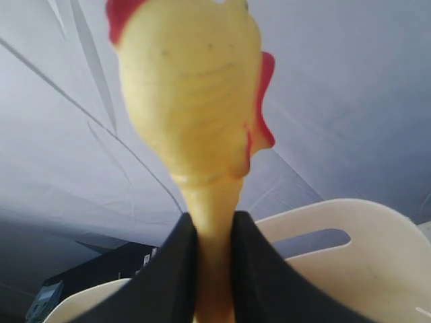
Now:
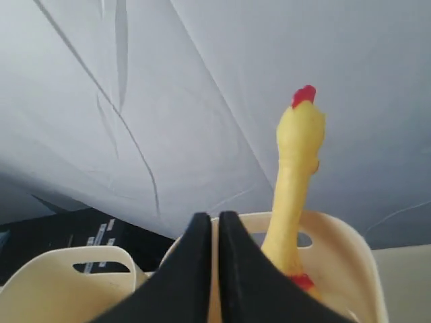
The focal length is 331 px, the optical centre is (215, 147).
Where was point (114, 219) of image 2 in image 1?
[156, 248]
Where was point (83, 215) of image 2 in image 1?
[126, 250]
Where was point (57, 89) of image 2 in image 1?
[48, 127]
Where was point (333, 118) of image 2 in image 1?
[346, 80]
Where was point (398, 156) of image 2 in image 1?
out of view
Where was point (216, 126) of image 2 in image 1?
hidden
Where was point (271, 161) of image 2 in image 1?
[291, 149]
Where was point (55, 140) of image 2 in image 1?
[66, 180]
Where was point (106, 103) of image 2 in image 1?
[99, 128]
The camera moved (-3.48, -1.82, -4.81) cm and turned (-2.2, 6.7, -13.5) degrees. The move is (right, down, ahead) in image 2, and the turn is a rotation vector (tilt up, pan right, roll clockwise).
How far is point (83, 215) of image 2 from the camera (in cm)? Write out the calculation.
Same point in image 1: (126, 250)
Lens distortion: small
Corrected for the turn = (126, 250) rotated by (2.2, -6.7, 13.5) degrees = (63, 212)
Parallax in x = 63 - 83 = -20 px
Pixels from centre = 63 - 215 = -152 px
Depth = (focal length * move right - pixels from centre * move ahead) / parallax = (331 * (-3.48) - (-152) * (-4.81)) / (-20) = (-1151.88 - 731.12) / (-20) = -1883 / (-20) = 94.2 cm
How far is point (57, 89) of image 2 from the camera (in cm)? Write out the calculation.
Same point in image 1: (48, 127)
Lens distortion: small
Corrected for the turn = (48, 127) rotated by (2.2, -6.7, 13.5) degrees = (7, 66)
Parallax in x = 7 - 57 = -50 px
Pixels from centre = 7 - 215 = -208 px
Depth = (focal length * move right - pixels from centre * move ahead) / parallax = (331 * (-3.48) - (-208) * (-4.81)) / (-50) = (-1151.88 - 1000.48) / (-50) = -2152.36 / (-50) = 43.0 cm
